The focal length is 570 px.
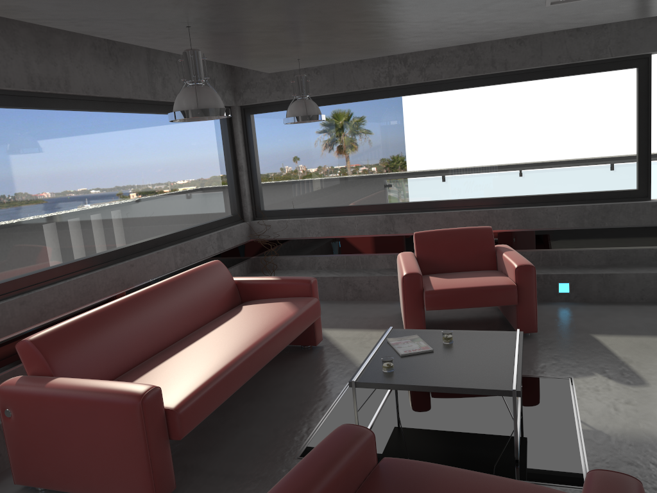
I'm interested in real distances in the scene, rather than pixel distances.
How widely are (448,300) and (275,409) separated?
5.96ft

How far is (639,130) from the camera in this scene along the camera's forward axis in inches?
234

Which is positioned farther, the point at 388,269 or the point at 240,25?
the point at 388,269

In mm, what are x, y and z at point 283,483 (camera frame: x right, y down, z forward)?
(-158, 838, 2016)

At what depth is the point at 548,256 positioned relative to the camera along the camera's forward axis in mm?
6351

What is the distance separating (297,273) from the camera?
7.23m

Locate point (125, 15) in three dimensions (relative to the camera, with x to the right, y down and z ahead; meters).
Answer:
(-1.11, -1.27, 3.11)

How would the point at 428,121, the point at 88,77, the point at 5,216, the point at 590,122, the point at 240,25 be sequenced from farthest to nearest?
the point at 428,121 > the point at 590,122 > the point at 88,77 > the point at 5,216 > the point at 240,25

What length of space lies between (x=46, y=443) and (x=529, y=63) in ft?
18.3

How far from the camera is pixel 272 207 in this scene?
7571 millimetres

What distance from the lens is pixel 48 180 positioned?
4.61 m

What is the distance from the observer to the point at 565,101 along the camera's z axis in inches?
243

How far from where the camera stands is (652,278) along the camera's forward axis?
5.69m

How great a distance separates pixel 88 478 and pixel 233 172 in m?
4.76

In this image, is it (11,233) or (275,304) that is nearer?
(11,233)

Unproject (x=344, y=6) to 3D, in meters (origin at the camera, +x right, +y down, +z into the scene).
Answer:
(0.09, -1.42, 3.37)

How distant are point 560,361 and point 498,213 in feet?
7.66

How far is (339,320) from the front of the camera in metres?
6.09

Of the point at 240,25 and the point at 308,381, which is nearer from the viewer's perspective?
the point at 240,25

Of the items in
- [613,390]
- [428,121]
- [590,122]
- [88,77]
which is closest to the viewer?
[613,390]

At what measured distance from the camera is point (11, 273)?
425 cm

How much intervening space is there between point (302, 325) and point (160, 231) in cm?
213

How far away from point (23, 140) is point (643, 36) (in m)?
5.77
